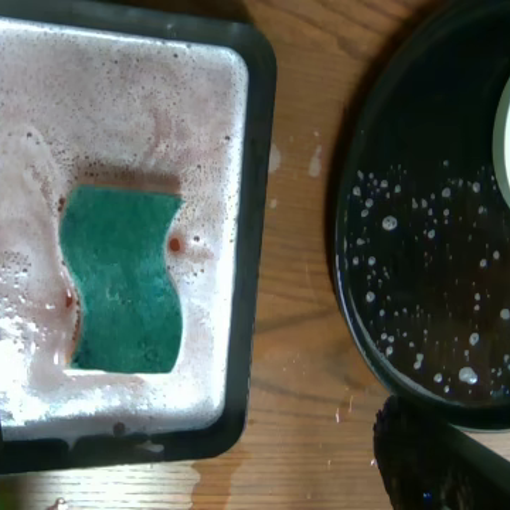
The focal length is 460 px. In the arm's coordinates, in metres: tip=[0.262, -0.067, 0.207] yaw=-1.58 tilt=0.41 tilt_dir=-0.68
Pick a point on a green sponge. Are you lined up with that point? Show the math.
Green sponge: pixel (115, 225)
Going straight down, the gripper lands at: (106, 269)
Gap right in the image ≈ 0.006 m
Gap up in the image ≈ 0.025 m
Image right, in the arm's axes = (cos(yaw), sin(yaw)) = (cos(-1.58), sin(-1.58)) = (-0.009, -1.000)
Image up, in the arm's axes = (-sin(yaw), cos(yaw)) = (1.000, -0.009)
Move = gap right × image right + gap up × image up = 0.006 × (-0.009, -1.000) + 0.025 × (1.000, -0.009) = (0.025, -0.006) m
Target = tip + move = (0.262, -0.067) + (0.025, -0.006) = (0.287, -0.073) m
Length of the move = √(0.025² + (-0.006)²) = 0.026 m
Lined up (within 0.02 m)? 0.026 ≥ 0.02, so no
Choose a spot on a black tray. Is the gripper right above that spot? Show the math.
Black tray: pixel (102, 451)
Going straight down, the gripper lands at: (106, 269)
Gap right in the image ≈ -0.004 m
Gap up in the image ≈ -0.122 m
Image right, in the arm's axes = (cos(yaw), sin(yaw)) = (cos(-1.58), sin(-1.58)) = (-0.009, -1.000)
Image up, in the arm's axes = (-sin(yaw), cos(yaw)) = (1.000, -0.009)
Move = gap right × image right + gap up × image up = -0.004 × (-0.009, -1.000) + (-0.122) × (1.000, -0.009) = (-0.122, 0.005) m
Target = tip + move = (0.262, -0.067) + (-0.122, 0.005) = (0.140, -0.062) m
Length of the move = √((-0.122)² + 0.005²) = 0.122 m
Lined up (within 0.02 m)? 0.122 ≥ 0.02, so no
